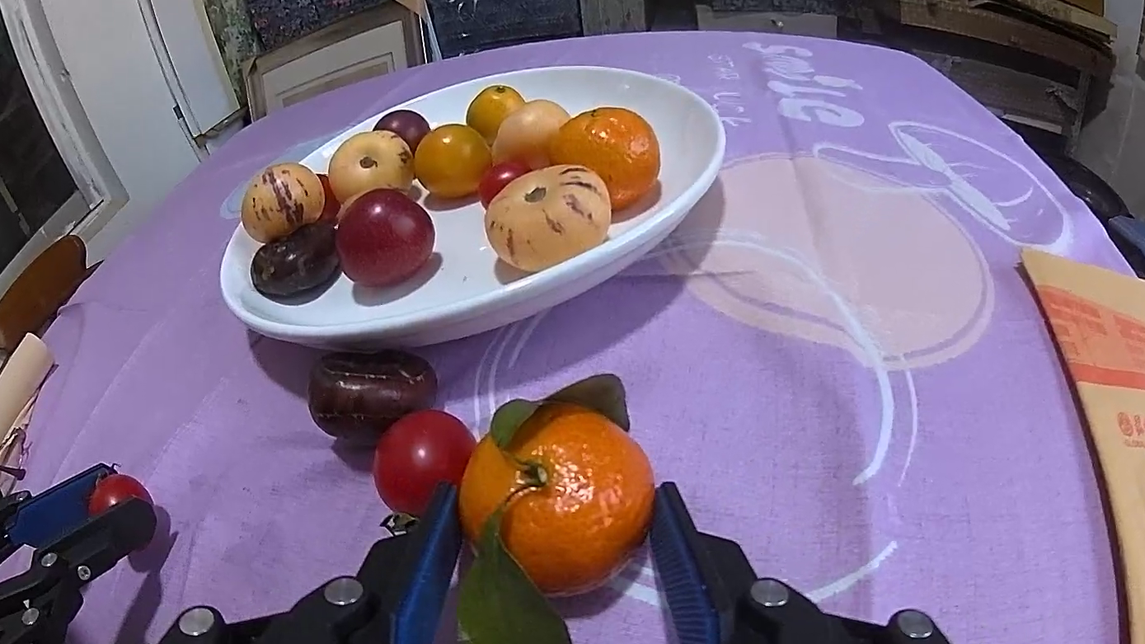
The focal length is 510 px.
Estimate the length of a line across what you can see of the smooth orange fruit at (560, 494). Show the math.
True size: about 4.2 cm
Endpoints: (484, 438), (635, 549)
Apparent size = sqrt((635 - 484)^2 + (549 - 438)^2) = 187 px
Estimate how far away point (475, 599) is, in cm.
9.3
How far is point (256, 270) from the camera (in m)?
0.205
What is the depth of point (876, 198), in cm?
21.1
